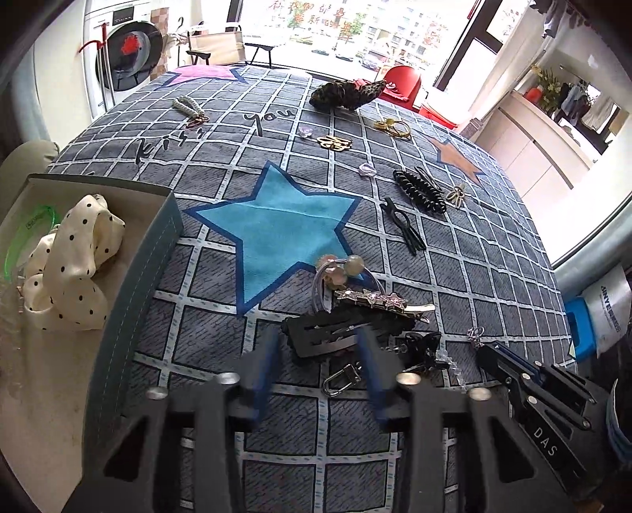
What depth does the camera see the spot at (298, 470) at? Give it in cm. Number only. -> 9.3
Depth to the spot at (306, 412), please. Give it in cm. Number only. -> 11.1
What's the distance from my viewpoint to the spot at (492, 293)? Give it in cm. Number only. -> 19.4
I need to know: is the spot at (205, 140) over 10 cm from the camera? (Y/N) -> Y
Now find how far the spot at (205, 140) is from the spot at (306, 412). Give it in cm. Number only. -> 24.0
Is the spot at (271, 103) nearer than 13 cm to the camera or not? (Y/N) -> N
